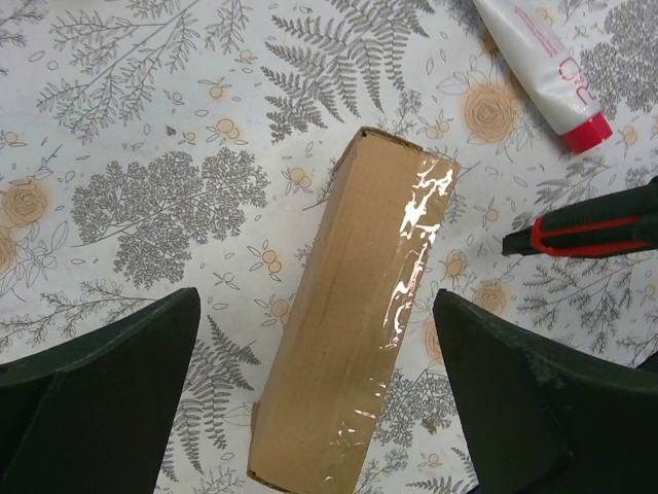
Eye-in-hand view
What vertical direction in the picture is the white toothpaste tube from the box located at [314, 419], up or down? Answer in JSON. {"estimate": "up"}
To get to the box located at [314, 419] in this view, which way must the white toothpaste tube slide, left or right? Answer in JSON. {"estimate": "left"}
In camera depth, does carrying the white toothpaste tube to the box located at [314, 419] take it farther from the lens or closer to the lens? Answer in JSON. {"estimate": "closer"}
